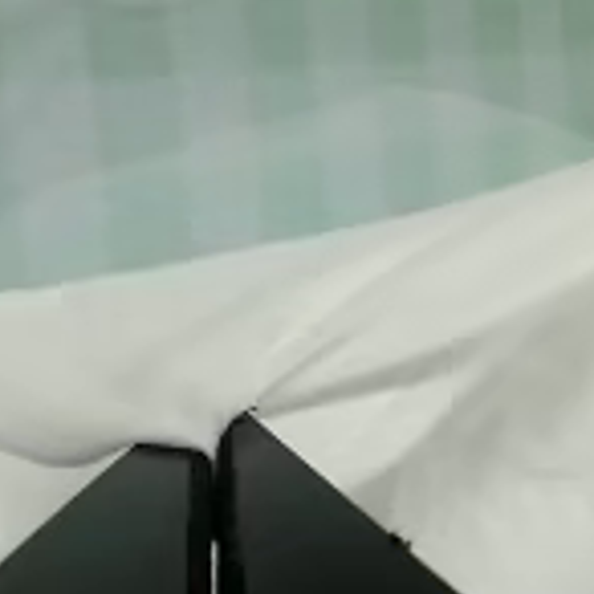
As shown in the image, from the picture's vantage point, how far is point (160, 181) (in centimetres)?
39.4

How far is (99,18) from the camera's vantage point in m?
0.38

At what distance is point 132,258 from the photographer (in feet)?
1.27

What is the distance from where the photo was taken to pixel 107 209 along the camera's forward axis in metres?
0.38

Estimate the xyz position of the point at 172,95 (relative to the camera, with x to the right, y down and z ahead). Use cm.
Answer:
(-5.1, -8.3, 39.9)

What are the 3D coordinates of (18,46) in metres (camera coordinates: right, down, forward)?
(-0.105, -0.094, 0.361)

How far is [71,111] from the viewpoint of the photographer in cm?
37.4

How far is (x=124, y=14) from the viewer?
1.274 ft

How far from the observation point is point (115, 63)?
0.39m

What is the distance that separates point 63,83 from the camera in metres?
0.37

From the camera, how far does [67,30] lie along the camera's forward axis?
1.224 feet
